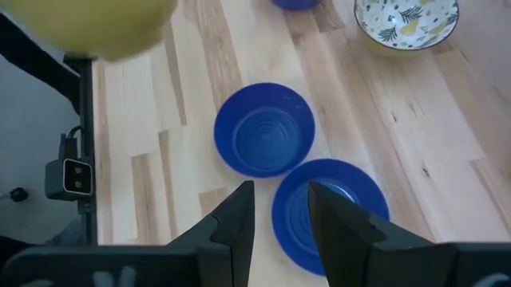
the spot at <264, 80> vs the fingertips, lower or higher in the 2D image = Higher.
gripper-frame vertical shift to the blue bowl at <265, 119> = 1.4 inches down.
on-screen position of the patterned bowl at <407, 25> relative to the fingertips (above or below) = Above.
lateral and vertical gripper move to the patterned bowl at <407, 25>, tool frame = 7.8 inches to the right, then 3.4 inches up.
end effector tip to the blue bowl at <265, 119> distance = 9.7 inches.
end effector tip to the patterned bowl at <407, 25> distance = 14.5 inches.
